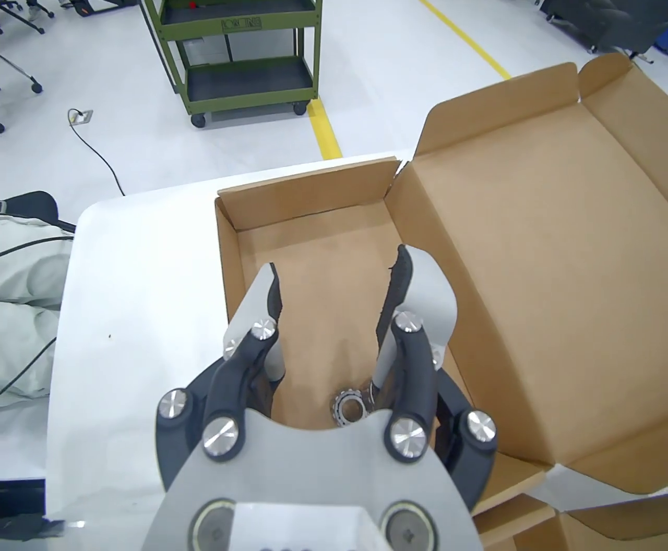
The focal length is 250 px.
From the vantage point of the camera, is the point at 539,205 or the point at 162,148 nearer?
the point at 539,205

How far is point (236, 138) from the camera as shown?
4.063ft

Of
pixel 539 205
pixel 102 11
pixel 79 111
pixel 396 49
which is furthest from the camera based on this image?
pixel 102 11

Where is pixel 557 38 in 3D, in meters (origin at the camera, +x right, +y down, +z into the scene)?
(2.029, -1.973, 1.886)

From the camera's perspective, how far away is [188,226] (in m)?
0.32

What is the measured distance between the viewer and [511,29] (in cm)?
187.9

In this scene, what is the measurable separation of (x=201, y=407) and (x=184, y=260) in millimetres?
271

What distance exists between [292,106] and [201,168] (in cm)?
59.8

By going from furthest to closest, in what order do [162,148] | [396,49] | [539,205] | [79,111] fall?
[396,49], [79,111], [162,148], [539,205]

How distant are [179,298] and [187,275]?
28mm

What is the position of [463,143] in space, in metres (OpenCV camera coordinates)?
(0.151, -0.133, 0.267)

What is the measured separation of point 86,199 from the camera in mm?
1063

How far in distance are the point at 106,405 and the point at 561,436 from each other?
40.2 cm

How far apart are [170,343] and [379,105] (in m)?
1.47

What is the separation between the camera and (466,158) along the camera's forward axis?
0.854ft

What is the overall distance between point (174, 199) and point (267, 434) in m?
0.37

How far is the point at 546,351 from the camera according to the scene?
0.19 metres

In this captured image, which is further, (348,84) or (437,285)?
(348,84)

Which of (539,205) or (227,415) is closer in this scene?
(227,415)

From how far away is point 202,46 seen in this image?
3.939ft

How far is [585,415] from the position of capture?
16.4 centimetres

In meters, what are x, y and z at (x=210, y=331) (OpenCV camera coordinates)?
(-0.125, 0.073, 0.267)

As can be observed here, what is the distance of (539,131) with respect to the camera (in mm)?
248
